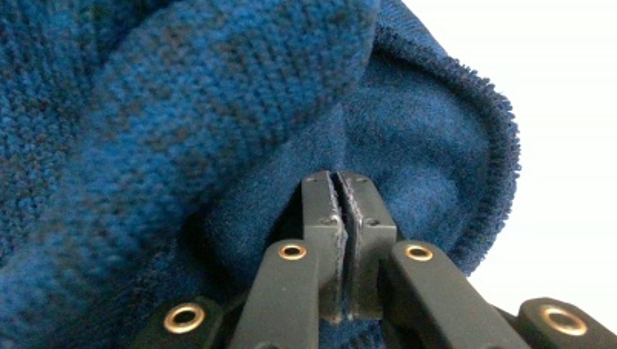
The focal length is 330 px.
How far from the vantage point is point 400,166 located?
0.383 feet

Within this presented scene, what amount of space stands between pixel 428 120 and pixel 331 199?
0.05 metres

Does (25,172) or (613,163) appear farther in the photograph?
(613,163)

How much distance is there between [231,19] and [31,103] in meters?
0.06

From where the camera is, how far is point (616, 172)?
148 mm

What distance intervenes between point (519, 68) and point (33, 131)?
190mm

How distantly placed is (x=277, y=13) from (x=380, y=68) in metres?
0.06

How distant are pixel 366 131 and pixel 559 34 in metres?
0.13

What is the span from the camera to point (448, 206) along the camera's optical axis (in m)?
0.11

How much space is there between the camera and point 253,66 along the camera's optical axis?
0.263ft

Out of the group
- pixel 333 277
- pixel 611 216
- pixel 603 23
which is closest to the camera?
pixel 333 277

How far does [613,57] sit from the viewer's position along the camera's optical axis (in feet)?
0.55

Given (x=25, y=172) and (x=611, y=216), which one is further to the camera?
(x=611, y=216)

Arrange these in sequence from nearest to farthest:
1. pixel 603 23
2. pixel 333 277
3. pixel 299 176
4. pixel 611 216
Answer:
pixel 333 277 → pixel 299 176 → pixel 611 216 → pixel 603 23

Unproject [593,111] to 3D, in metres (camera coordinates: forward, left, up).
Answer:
(0.156, -0.133, 0.029)

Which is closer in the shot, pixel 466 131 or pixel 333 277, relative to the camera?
pixel 333 277

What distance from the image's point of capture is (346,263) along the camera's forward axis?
8.2 centimetres

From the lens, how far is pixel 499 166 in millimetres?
108

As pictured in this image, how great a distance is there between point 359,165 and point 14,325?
0.10 m

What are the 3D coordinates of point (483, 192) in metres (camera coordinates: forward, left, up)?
(0.111, -0.058, -0.006)

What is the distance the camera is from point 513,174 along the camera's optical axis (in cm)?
10.6

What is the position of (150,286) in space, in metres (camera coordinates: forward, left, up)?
(0.085, 0.041, -0.029)

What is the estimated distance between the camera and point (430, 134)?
0.368ft
